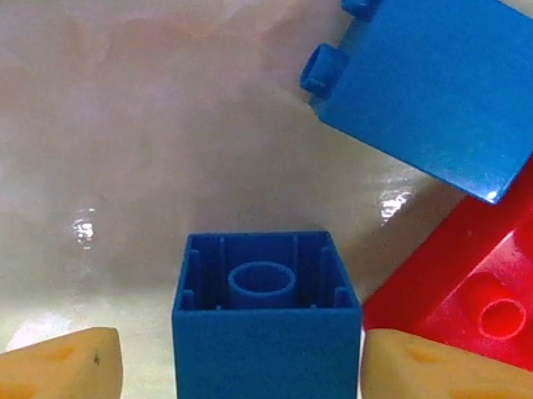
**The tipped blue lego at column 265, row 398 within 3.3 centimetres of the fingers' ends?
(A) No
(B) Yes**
B

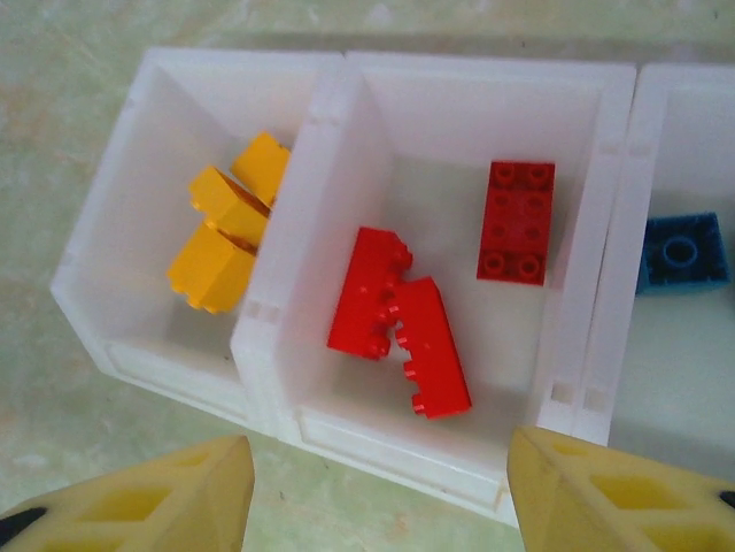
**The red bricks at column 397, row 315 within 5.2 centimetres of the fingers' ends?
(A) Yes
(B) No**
B

